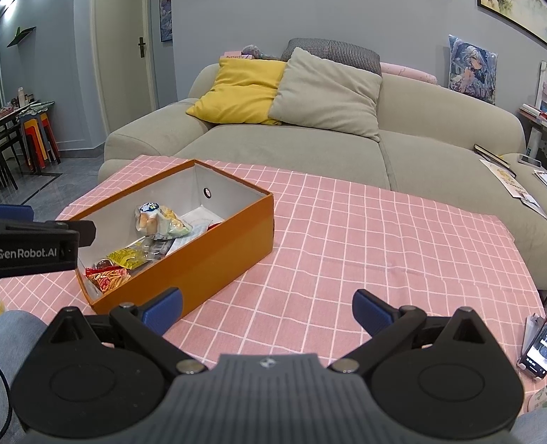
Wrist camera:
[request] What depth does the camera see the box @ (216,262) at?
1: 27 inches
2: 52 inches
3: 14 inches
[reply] 3
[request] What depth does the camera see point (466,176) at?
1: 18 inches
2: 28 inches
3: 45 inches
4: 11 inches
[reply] 2
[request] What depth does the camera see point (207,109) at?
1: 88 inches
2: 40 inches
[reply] 2
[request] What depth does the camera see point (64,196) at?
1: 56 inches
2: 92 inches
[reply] 1
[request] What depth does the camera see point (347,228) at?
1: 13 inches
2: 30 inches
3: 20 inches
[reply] 3
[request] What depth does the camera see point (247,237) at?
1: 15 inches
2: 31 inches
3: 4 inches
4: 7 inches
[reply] 1
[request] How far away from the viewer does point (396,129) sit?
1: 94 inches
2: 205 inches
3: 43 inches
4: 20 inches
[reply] 3
